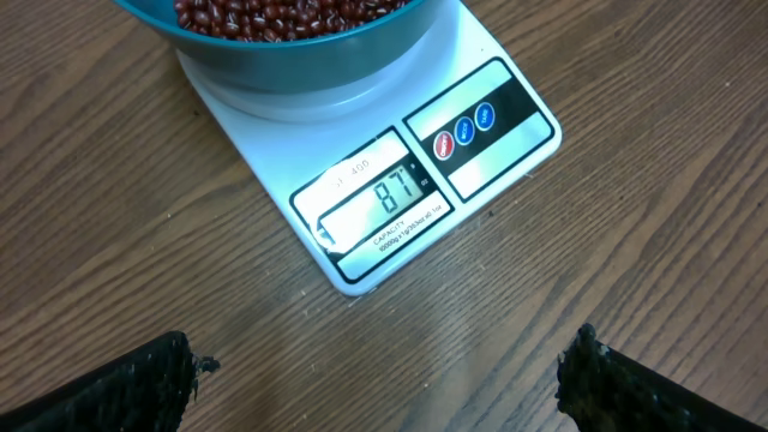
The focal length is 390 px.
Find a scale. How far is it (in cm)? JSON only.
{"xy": [379, 155], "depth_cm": 20.5}
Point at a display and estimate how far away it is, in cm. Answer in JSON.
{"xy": [379, 202], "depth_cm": 20.2}
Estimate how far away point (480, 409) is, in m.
0.199
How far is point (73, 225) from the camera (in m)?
0.214
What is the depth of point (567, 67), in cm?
24.1
